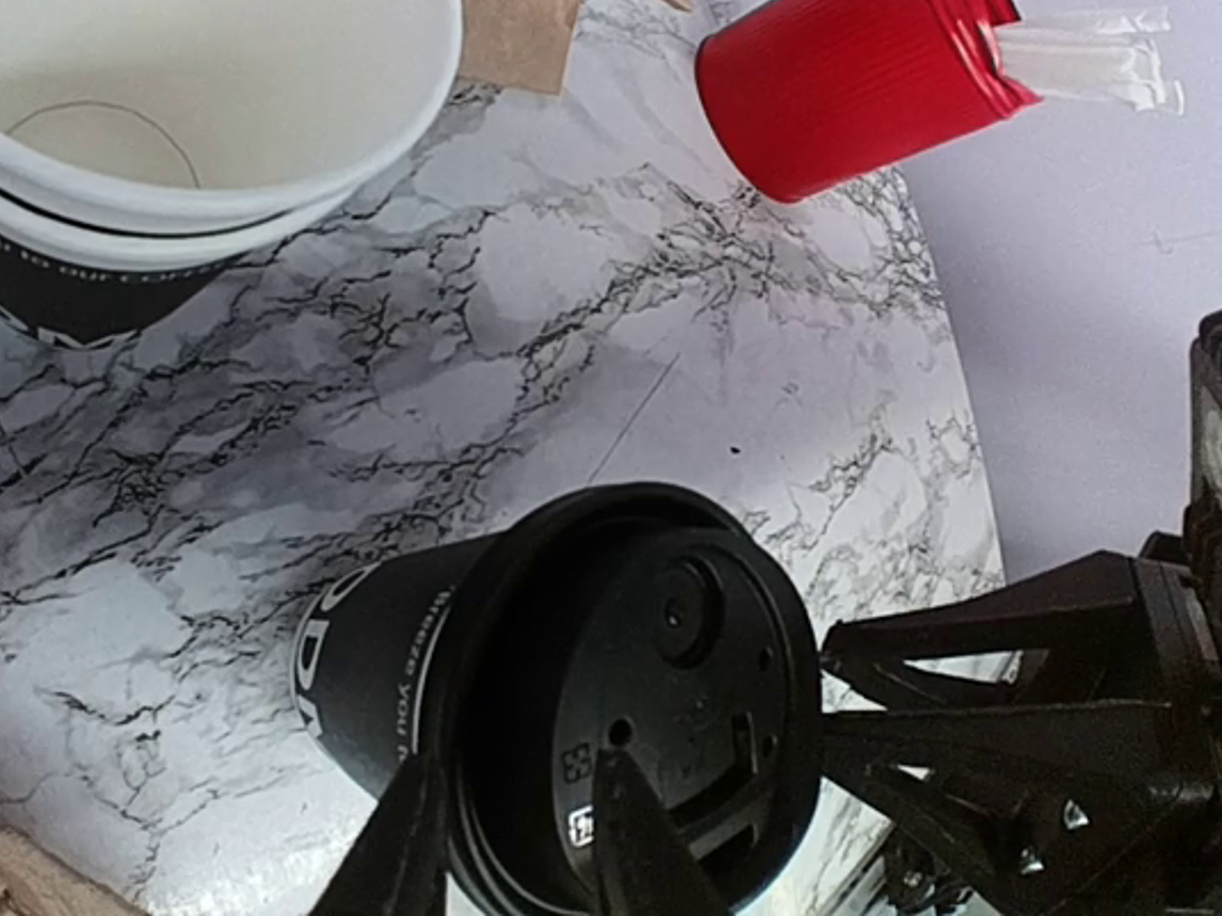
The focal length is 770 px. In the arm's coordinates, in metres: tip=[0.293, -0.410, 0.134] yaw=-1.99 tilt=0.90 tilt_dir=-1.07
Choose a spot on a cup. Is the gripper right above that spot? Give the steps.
Cup: at (145, 92)
Spot straight below the gripper: (462, 764)
Error right in the picture ≈ -0.048 m
Error up in the picture ≈ 0.137 m
Picture right, in the arm's axes = (cos(yaw), sin(yaw)) = (cos(-1.99), sin(-1.99)) = (-0.407, -0.913)
Picture up, in the arm's axes = (-sin(yaw), cos(yaw)) = (0.913, -0.407)
Move = error right × picture right + error up × picture up = -0.048 × (-0.407, -0.913) + 0.137 × (0.913, -0.407) = (0.145, -0.012) m
Goal = tip + move = (0.293, -0.410) + (0.145, -0.012) = (0.438, -0.422) m
Length of the move = √(0.145² + (-0.012)²) = 0.145 m
Lined up (within 0.02 m)? 0.145 ≥ 0.02, so no
